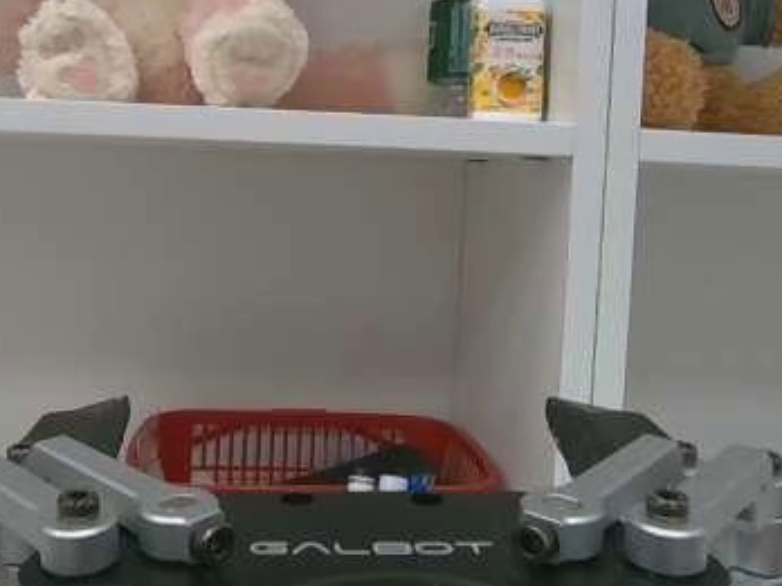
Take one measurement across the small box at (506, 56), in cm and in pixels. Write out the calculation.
True span ≈ 4.6 cm
Edge pixels: (470, 56), (546, 58)
Span in the image = √((546 − 470)² + (58 − 56)²) = 76 px
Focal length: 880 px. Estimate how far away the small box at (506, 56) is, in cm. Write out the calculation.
Depth = focal length × true span ÷ span in the image = 880 × 4.6 ÷ 76 = 53.3 cm
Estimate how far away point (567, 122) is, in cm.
50.3
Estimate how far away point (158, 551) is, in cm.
12.2
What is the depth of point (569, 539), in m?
0.124
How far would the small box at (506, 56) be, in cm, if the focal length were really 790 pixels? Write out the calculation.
Depth = focal length × true span ÷ span in the image = 790 × 4.6 ÷ 76 = 47.8 cm
